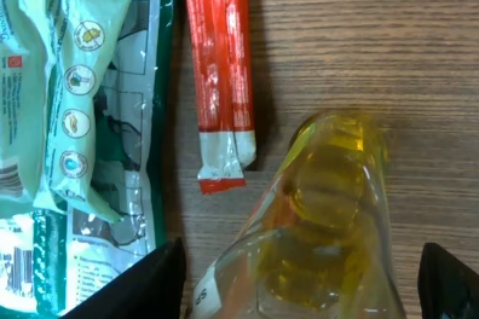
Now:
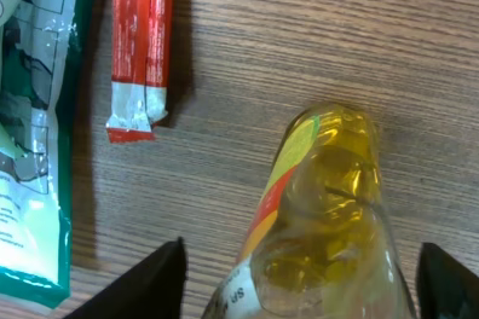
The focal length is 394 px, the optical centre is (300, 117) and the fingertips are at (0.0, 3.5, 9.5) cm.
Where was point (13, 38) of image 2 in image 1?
[101, 105]
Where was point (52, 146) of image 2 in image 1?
[147, 206]
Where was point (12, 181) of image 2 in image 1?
[111, 247]
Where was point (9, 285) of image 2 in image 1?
out of view
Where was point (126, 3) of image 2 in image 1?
[205, 53]
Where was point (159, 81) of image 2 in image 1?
[247, 125]
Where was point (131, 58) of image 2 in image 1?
[216, 106]
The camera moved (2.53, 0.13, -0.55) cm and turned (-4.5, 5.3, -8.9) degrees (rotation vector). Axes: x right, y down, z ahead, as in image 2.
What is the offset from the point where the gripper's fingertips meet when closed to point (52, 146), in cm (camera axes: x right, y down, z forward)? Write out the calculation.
Match in image 1: (147, 206)
Lens distortion: small
Without the rotation = (147, 206) rotated by (4.5, -5.3, 8.9) degrees = (96, 149)
Shift in x = 96 − 52 = 44 px
Pixels from centre = 96 − 300 = -204 px
Depth = (focal length × move right − pixels from centre × move ahead) ÷ shift = (394 × 2.53 − (-204) × (-0.55)) ÷ 44 = (996.82 − 112.2) ÷ 44 = 884.62 ÷ 44 = 20.1 cm
Right of the camera = (x − centre x) × depth ÷ focal length = (52 − 300) × 20.1 ÷ 394 = -12.7 cm
Down from the camera = (y − centre y) × depth ÷ focal length = (146 − 117) × 20.1 ÷ 394 = 1.5 cm
Offset = (right, down, depth) − fingertips = (-12.7, 1.5, 20.1) − (0.0, 3.5, 9.5) = (-12.7, -2.0, 10.6) cm
If I closed now, would that point be between the fingertips? no
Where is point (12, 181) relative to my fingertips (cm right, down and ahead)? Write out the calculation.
Match in image 1: (111, 247)
Lens distortion: small
Without the rotation = (111, 247) rotated by (4.5, -5.3, 8.9) degrees = (52, 185)
Shift in x = 52 − 12 = 40 px
Pixels from centre = 52 − 300 = -248 px
Depth = (focal length × move right − pixels from centre × move ahead) ÷ shift = (394 × 2.53 − (-248) × (-0.55)) ÷ 40 = (996.82 − 136.4) ÷ 40 = 860.42 ÷ 40 = 21.5 cm
Right of the camera ≈ -16.0 cm
Down from the camera ≈ 3.6 cm
Offset = (right, down, depth) − fingertips = (-16.0, 3.6, 21.5) − (0.0, 3.5, 9.5) = (-16.0, 0.1, 12.0) cm
If I closed now, would that point be between the fingertips? no
